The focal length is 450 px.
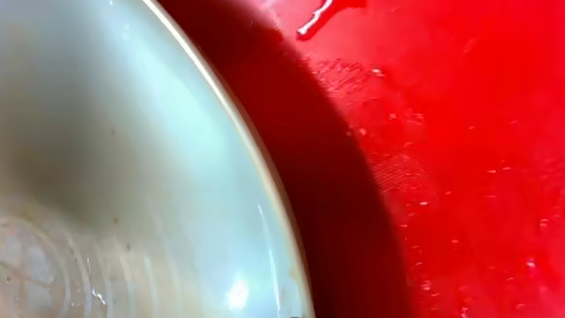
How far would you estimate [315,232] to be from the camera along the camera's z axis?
0.095 meters

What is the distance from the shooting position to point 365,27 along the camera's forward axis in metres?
0.083

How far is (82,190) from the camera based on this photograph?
0.382 ft

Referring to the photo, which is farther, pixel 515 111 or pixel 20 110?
pixel 20 110

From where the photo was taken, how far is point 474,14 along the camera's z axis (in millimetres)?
76

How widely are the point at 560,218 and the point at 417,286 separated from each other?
30 mm

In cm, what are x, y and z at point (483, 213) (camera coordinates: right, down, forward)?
(3.8, 1.0, 8.1)

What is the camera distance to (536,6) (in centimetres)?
7.2

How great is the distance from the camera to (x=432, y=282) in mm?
87

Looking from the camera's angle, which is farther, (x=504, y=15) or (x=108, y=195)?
(x=108, y=195)

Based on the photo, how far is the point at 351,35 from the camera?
0.278 feet

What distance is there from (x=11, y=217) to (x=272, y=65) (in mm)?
88

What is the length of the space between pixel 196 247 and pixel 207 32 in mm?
49

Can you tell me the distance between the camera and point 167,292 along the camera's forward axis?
0.113 meters

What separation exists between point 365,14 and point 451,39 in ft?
0.053

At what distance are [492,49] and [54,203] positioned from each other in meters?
0.110

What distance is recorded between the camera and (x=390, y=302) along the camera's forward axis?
0.092 m

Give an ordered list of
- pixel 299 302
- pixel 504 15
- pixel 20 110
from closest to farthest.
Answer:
pixel 504 15 < pixel 299 302 < pixel 20 110

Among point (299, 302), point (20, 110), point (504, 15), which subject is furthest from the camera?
point (20, 110)

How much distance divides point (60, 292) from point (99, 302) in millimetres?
13

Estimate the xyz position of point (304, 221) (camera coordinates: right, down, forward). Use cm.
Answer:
(0.5, 1.3, 9.5)

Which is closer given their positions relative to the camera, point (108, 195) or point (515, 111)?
point (515, 111)

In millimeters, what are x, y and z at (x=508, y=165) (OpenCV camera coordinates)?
(41, 1, 78)
